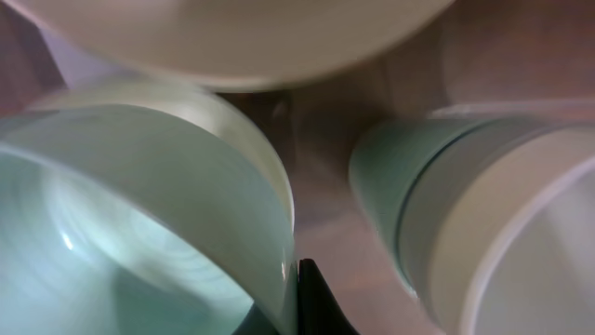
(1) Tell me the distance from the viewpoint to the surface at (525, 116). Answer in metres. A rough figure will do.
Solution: 0.21 metres
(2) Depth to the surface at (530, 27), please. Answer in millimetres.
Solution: 192 millimetres
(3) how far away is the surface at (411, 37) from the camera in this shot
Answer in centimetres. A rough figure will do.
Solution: 18 centimetres
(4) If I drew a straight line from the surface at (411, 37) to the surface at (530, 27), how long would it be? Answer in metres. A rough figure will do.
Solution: 0.08 metres
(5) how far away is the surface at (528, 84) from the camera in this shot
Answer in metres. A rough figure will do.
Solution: 0.20 metres
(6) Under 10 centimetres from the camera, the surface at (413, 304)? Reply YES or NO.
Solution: NO
